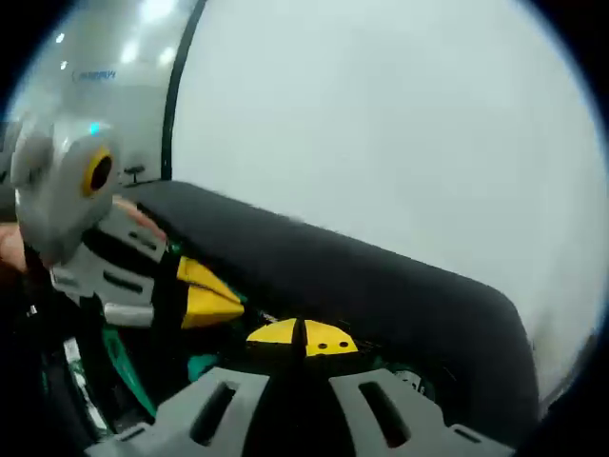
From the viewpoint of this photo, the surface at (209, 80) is 51 centimetres away.
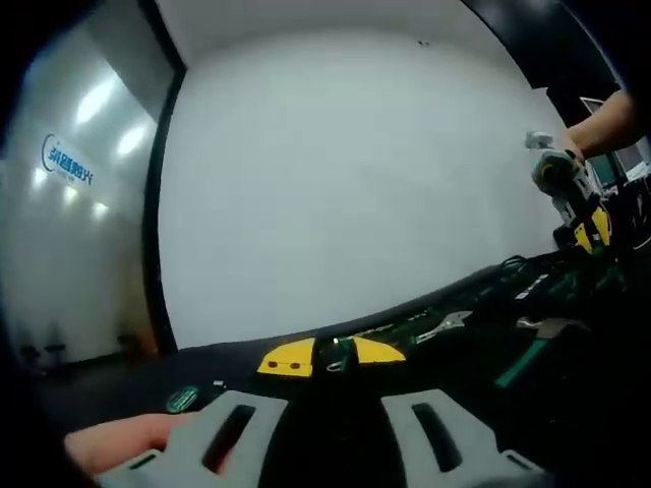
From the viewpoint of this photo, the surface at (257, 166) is 70 centimetres away.
